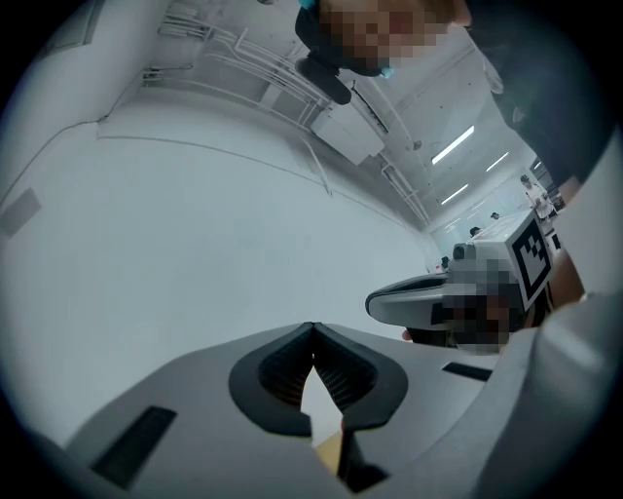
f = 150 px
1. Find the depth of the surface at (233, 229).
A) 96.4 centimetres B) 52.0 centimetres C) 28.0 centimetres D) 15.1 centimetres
B)
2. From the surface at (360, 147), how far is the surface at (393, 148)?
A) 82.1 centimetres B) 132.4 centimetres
B)
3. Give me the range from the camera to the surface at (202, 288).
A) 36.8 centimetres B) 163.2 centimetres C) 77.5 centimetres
A)
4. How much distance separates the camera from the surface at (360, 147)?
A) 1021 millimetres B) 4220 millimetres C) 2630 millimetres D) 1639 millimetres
D)
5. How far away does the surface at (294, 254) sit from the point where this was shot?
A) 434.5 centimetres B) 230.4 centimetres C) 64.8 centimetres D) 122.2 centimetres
C)
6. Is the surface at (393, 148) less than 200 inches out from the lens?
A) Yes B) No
A)
